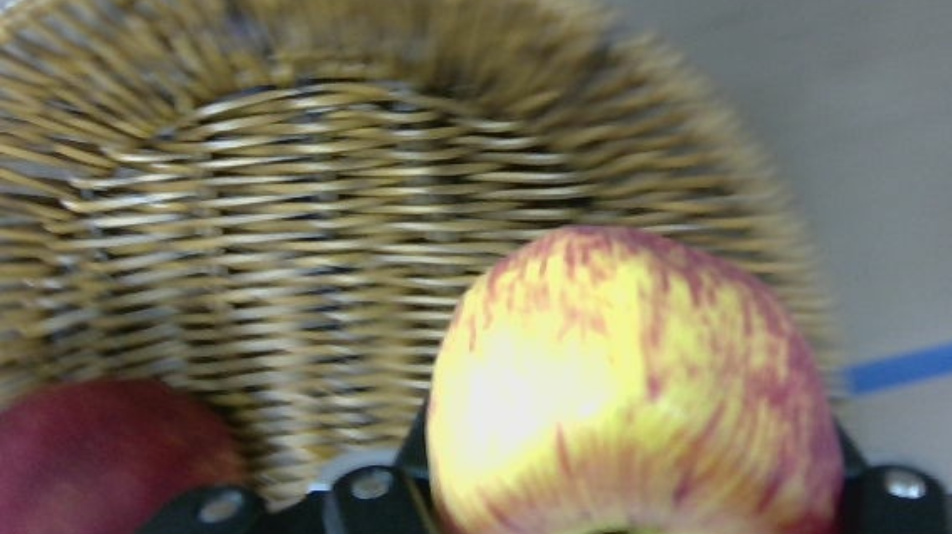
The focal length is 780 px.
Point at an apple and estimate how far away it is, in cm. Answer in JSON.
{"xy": [627, 395], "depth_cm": 10.3}
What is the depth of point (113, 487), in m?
0.187
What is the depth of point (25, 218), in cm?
21.7
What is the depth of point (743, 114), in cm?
22.0
